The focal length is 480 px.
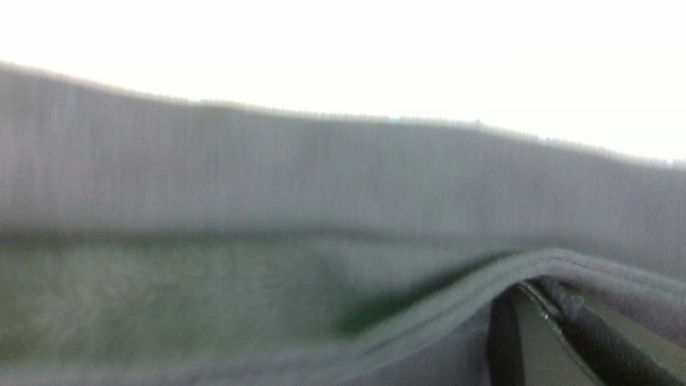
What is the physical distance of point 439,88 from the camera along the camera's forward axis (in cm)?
12.7

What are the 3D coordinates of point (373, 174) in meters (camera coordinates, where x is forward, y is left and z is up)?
(0.124, -0.007, 0.006)

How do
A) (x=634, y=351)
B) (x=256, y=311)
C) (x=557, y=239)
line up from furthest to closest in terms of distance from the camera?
(x=557, y=239)
(x=256, y=311)
(x=634, y=351)

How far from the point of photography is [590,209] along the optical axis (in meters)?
0.138

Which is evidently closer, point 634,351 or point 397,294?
point 634,351

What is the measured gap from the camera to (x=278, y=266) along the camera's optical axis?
0.379ft

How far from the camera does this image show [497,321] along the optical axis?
0.364 ft

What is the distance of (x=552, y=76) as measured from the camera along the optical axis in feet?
0.454

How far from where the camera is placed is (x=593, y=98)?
14.2 centimetres

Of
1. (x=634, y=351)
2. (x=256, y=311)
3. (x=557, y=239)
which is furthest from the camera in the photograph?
(x=557, y=239)

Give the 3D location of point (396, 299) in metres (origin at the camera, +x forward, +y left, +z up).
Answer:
(0.119, -0.013, -0.025)

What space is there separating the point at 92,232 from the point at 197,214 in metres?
0.022

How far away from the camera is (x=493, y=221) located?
0.424 ft

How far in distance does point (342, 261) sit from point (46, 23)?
0.269 feet

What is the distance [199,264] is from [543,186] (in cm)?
9.3

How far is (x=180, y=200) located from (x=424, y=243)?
0.061m

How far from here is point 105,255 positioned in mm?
107

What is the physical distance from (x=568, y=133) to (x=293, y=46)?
81 millimetres

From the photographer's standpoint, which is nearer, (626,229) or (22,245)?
(22,245)

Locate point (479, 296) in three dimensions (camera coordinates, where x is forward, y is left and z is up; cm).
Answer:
(11.8, -3.3, -2.4)

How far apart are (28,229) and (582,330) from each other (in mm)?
114

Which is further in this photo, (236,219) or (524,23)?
(524,23)

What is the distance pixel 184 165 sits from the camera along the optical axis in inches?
4.37
